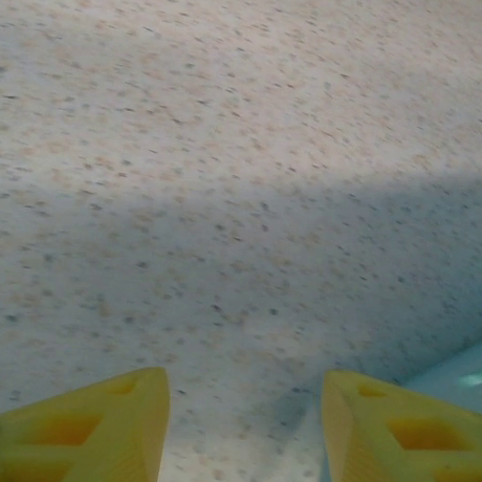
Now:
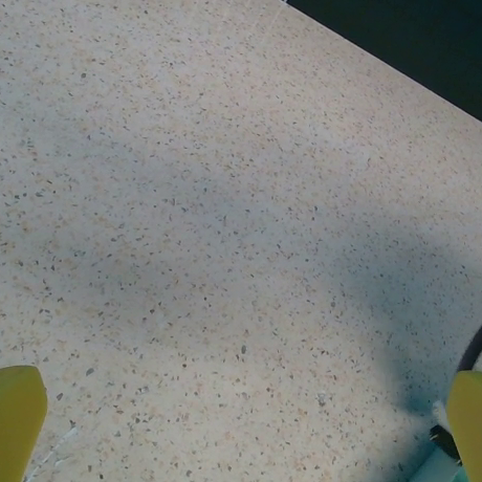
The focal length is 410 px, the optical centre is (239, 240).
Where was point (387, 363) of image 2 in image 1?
hidden
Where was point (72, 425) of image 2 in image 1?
out of view
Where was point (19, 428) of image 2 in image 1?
on the gripper
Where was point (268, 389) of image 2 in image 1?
out of view
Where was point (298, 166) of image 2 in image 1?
[214, 141]
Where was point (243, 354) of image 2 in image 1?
out of view
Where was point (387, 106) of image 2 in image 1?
out of view
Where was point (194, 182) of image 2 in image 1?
[21, 252]
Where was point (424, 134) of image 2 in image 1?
[396, 17]
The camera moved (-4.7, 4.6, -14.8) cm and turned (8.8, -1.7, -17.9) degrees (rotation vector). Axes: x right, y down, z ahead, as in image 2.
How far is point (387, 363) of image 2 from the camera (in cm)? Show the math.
Match in image 1: hidden, so can't triangulate
Depth by eye ≈ 30.9 cm
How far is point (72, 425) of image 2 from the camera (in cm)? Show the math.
Match in image 1: out of view, so can't triangulate
Depth by eye ≈ 20.9 cm
